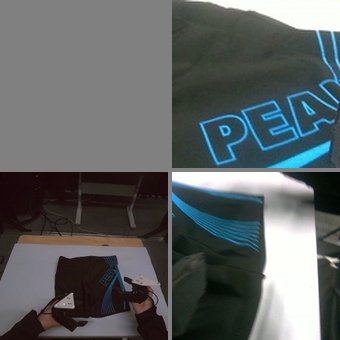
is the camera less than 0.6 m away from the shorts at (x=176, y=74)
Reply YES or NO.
YES
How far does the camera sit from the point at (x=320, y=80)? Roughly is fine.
0.27 m
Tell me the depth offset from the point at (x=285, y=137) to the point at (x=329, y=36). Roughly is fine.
0.08 m
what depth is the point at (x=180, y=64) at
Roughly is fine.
0.27 m
